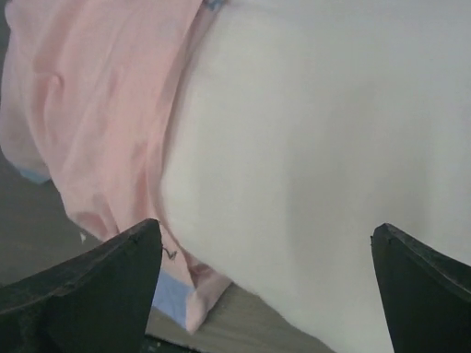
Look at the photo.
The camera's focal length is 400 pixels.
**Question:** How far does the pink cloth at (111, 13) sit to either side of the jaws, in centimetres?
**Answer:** left by 11.6 centimetres

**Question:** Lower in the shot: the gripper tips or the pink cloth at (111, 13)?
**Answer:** the gripper tips

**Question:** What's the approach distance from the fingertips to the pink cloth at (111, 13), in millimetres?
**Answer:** 200 millimetres

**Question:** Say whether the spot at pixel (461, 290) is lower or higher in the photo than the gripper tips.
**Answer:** lower

